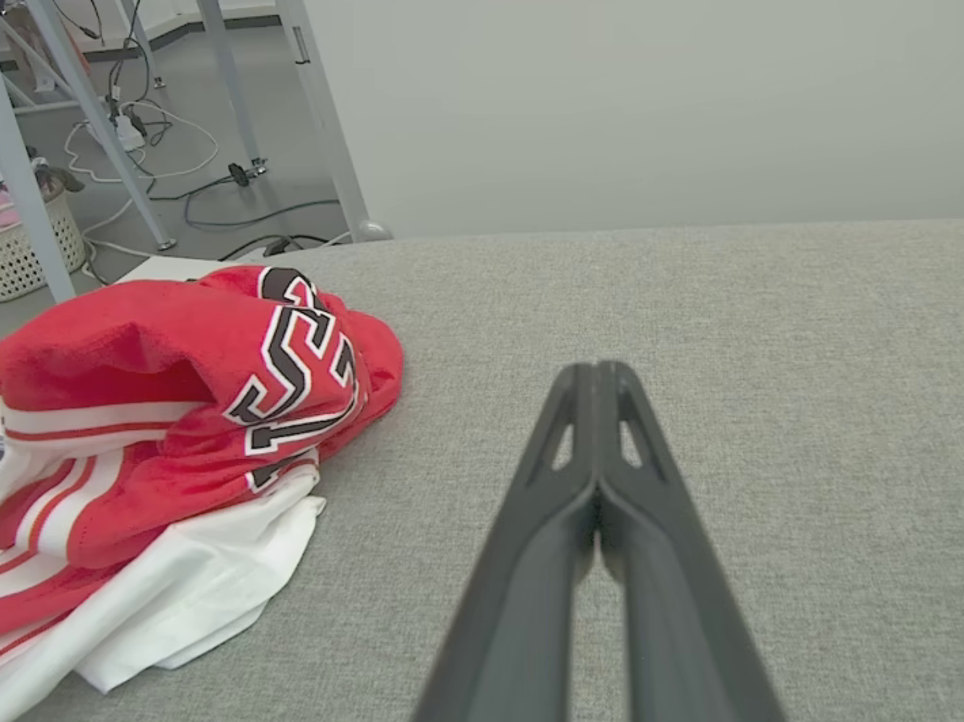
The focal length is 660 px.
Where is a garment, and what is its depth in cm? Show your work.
Pixel: (272, 372)
Edges: (19, 331), (161, 535)
Size in pixels = √((161 - 19)² + (535 - 331)²) = 249 px
Actual size ≈ 8.5 cm
Distance from the camera = focal length · actual size / size in pixels = 660 · 8.5 / 249 = 22.5 cm
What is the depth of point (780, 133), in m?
0.617
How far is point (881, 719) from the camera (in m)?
0.197
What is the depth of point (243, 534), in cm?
25.2
